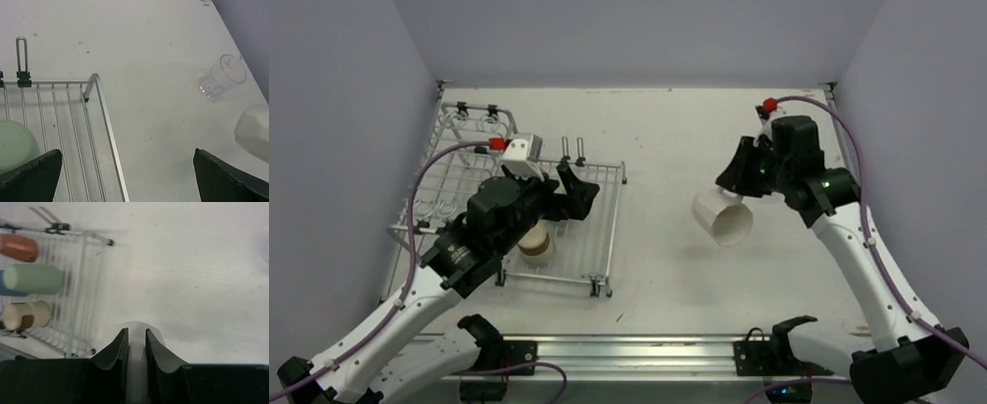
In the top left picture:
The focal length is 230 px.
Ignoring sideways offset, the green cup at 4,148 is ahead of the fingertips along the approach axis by 0.052 m.
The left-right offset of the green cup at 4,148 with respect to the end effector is 0.121 m to the left.
